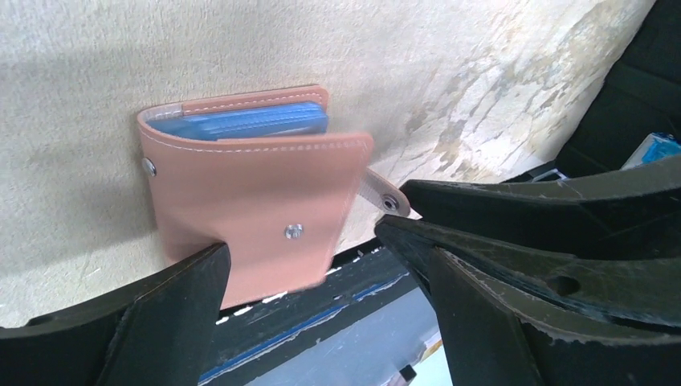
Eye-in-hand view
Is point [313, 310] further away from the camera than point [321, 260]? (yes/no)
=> Yes
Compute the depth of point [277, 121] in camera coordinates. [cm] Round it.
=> 13
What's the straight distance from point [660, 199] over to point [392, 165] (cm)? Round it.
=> 13
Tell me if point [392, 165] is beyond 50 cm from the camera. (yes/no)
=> No
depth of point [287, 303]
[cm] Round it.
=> 25
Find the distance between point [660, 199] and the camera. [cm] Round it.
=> 13
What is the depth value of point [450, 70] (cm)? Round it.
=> 19
